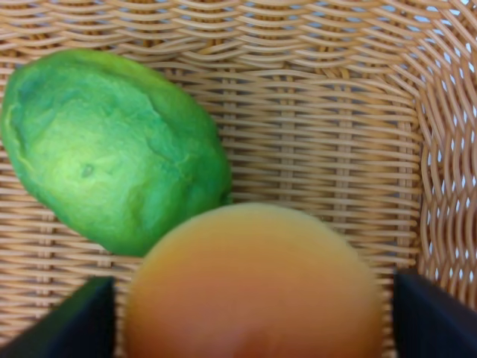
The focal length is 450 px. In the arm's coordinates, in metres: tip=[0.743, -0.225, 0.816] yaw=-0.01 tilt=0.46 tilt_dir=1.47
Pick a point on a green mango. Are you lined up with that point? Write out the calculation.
Green mango: at (112, 149)
Spot straight below the gripper: (255, 297)
Offset right in the image ≈ -0.039 m
Offset up in the image ≈ 0.041 m
Image right, in the arm's axes = (cos(yaw), sin(yaw)) = (cos(-0.01), sin(-0.01)) = (1.000, -0.010)
Image up, in the arm's axes = (-sin(yaw), cos(yaw)) = (0.010, 1.000)
Move = offset right · image right + offset up · image up = -0.039 · (1.000, -0.010) + 0.041 · (0.010, 1.000) = (-0.039, 0.041) m
Goal = tip + move = (0.743, -0.225) + (-0.039, 0.041) = (0.704, -0.184) m
Distance to move = √((-0.039)² + 0.041²) = 0.057 m
Lined up (within 0.02 m)? 0.057 ≥ 0.02, so no
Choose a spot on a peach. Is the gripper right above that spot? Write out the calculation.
Peach: at (253, 291)
Spot straight below the gripper: (255, 297)
Offset right in the image ≈ -0.003 m
Offset up in the image ≈ 0.006 m
Image right, in the arm's axes = (cos(yaw), sin(yaw)) = (cos(-0.01), sin(-0.01)) = (1.000, -0.010)
Image up, in the arm's axes = (-sin(yaw), cos(yaw)) = (0.010, 1.000)
Move = offset right · image right + offset up · image up = -0.003 · (1.000, -0.010) + 0.006 · (0.010, 1.000) = (-0.003, 0.006) m
Goal = tip + move = (0.743, -0.225) + (-0.003, 0.006) = (0.740, -0.219) m
Distance to move = √((-0.003)² + 0.006²) = 0.007 m
Lined up (within 0.02 m)? 0.007 < 0.02, so yes
